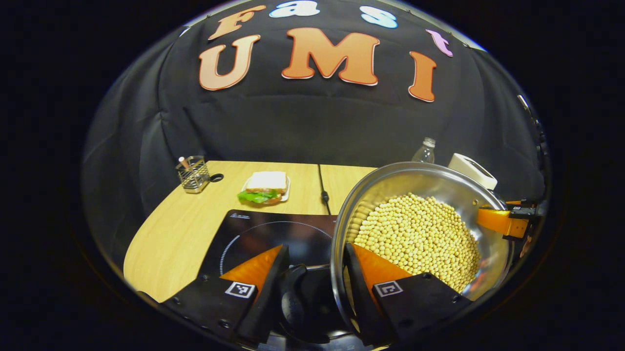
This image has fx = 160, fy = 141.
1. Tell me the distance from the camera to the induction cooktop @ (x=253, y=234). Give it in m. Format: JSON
{"result_m": 0.249}
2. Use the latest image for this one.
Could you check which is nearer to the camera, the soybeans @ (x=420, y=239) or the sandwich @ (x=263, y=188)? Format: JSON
{"result": "soybeans"}
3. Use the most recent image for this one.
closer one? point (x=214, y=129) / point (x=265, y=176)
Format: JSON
{"result": "point (x=265, y=176)"}
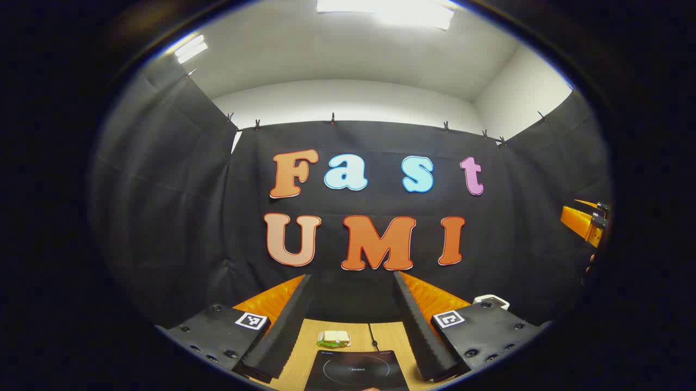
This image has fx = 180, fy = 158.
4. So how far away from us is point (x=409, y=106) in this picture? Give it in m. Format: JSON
{"result_m": 2.270}
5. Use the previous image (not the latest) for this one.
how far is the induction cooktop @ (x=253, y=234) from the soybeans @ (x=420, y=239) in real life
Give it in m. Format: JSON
{"result_m": 0.268}
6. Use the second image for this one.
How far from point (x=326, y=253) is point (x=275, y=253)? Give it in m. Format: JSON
{"result_m": 0.267}
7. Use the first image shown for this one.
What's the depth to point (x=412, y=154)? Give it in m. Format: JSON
{"result_m": 0.543}
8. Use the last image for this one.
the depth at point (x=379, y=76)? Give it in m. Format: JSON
{"result_m": 2.254}
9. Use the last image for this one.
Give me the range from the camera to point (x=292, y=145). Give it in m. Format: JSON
{"result_m": 0.973}
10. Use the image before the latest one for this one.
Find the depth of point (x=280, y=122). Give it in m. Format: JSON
{"result_m": 0.554}
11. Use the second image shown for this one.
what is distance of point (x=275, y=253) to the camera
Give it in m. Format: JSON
{"result_m": 0.778}
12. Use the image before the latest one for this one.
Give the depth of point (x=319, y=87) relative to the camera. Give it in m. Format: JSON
{"result_m": 0.460}
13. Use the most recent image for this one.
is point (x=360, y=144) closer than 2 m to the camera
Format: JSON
{"result": true}
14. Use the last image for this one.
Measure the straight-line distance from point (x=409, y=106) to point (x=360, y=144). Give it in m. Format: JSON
{"result_m": 2.044}
